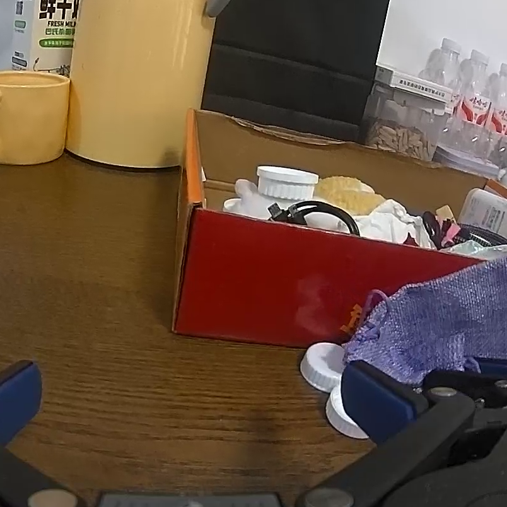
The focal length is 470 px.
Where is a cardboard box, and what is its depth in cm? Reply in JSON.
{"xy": [256, 280], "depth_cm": 21.9}
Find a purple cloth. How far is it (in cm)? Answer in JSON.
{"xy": [504, 306], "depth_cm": 19.8}
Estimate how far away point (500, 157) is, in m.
0.658
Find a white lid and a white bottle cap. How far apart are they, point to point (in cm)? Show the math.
White lid: pixel (322, 366), depth ≈ 21.8 cm
White bottle cap: pixel (277, 181), depth ≈ 29.7 cm
Offset in the image plane ≈ 10.1 cm
Depth offset = 29.7 − 21.8 = 7.9 cm
Distance = √(offset in the image plane² + depth offset²) = √(10.1² + 7.9²) = 12.8 cm
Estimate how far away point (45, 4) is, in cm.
44.4
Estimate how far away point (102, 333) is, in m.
0.231
